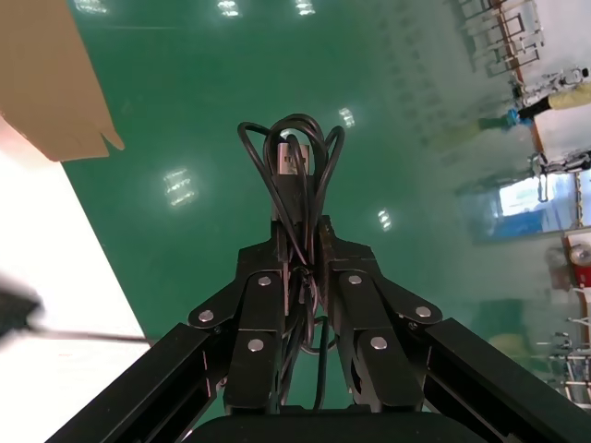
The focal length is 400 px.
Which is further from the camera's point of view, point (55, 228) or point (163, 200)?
point (163, 200)

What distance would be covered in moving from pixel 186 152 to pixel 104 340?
30.3 centimetres

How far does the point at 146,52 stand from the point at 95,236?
1.013ft

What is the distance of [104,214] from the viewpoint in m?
0.478

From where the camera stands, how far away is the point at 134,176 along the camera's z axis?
1.720 feet

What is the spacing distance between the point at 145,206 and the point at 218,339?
468 mm

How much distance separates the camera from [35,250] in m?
0.383

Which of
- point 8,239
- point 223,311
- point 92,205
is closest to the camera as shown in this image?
point 223,311

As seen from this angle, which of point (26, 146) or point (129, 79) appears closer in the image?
point (26, 146)

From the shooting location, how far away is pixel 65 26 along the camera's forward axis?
46.7 cm

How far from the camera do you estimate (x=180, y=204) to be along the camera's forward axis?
57.6 centimetres

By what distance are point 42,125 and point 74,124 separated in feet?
0.190

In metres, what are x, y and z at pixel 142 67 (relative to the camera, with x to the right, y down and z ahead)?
(-0.228, -0.229, 0.589)

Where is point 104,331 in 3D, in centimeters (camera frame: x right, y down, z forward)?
(-20.7, 12.0, 42.3)

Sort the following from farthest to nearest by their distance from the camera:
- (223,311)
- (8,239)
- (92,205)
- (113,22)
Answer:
1. (113,22)
2. (92,205)
3. (8,239)
4. (223,311)

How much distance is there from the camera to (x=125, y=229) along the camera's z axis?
49.6cm

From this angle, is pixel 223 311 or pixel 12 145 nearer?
pixel 223 311

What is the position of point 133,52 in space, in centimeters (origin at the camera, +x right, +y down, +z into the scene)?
(-24.0, -25.0, 58.2)

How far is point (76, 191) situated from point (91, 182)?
24 millimetres

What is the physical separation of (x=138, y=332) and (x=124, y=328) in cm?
1.9

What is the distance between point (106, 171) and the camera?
1.622 feet

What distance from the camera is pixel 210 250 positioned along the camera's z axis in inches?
23.59

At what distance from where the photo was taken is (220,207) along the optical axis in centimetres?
63.7
